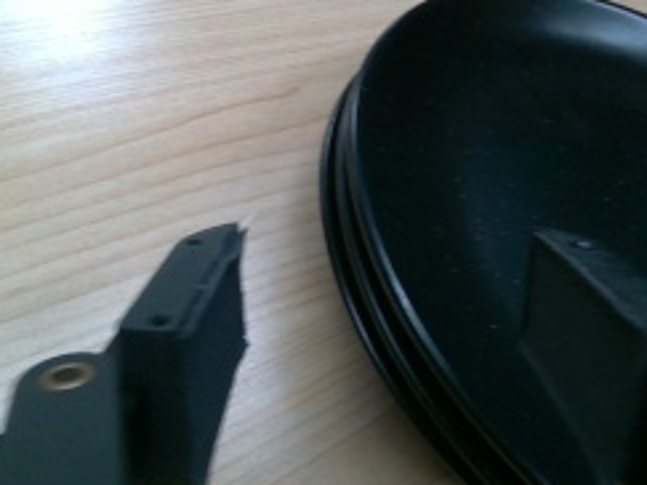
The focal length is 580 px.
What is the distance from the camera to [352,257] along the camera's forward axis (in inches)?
5.81

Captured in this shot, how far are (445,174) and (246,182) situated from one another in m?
0.066

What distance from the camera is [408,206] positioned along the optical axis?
17.4 cm

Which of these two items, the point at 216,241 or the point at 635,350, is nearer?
the point at 635,350

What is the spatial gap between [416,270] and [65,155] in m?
0.112

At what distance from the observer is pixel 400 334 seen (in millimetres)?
137

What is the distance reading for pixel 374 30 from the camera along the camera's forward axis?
0.837 feet

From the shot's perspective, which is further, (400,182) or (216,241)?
(400,182)

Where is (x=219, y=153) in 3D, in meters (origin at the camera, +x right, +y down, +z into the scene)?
(-0.035, -0.030, 0.194)

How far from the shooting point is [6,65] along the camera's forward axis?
0.190 m

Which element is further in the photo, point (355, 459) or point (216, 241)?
point (355, 459)

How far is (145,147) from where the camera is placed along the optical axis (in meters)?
0.187

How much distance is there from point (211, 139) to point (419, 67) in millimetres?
75

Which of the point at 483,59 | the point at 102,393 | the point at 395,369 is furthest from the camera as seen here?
the point at 483,59

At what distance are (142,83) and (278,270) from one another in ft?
0.278

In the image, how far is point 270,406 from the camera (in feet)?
0.502

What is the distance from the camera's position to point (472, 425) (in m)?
0.112

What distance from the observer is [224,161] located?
0.633ft

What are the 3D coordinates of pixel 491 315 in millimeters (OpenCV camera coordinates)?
(50, 22, 170)

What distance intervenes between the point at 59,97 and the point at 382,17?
0.145 m

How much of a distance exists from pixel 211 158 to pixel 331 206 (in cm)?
5.3

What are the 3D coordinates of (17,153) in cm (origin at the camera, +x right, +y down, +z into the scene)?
(-9.1, -2.7, 17.3)

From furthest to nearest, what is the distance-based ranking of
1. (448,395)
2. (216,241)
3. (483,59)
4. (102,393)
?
(483,59)
(448,395)
(216,241)
(102,393)
